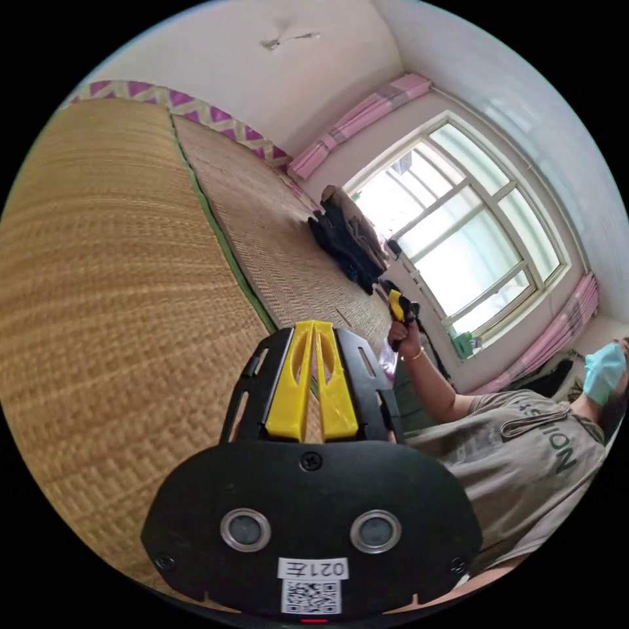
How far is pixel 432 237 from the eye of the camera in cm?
163.0

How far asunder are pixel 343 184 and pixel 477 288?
1.882 m

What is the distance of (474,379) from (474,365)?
0.542 ft

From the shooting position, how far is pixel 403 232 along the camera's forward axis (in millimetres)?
1724

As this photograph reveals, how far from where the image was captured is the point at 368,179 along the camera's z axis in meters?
1.716

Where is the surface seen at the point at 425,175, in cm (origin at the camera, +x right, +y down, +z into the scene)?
(122.1, -162.1, 148.5)

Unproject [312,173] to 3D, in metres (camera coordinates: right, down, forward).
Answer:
(-0.057, -1.784, 1.849)

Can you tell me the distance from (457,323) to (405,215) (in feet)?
4.300

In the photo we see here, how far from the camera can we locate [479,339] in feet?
4.964

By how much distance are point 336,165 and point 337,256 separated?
176.5cm

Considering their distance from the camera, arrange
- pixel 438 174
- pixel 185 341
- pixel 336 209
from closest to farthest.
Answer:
pixel 185 341 < pixel 336 209 < pixel 438 174

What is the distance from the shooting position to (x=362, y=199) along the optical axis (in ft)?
6.054

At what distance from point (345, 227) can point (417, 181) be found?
5.615 ft

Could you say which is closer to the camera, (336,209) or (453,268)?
(336,209)

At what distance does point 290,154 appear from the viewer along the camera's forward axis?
1.768 m

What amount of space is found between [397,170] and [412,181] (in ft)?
0.742

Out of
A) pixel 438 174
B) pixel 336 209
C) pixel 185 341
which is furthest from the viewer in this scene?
pixel 438 174

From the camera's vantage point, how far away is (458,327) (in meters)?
1.673

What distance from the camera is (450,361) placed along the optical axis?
164.8 cm

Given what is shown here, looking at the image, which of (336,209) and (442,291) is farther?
(442,291)

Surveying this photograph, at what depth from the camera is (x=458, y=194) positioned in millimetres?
1365

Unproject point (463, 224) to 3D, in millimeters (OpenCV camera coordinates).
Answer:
(1561, -1016, 1439)
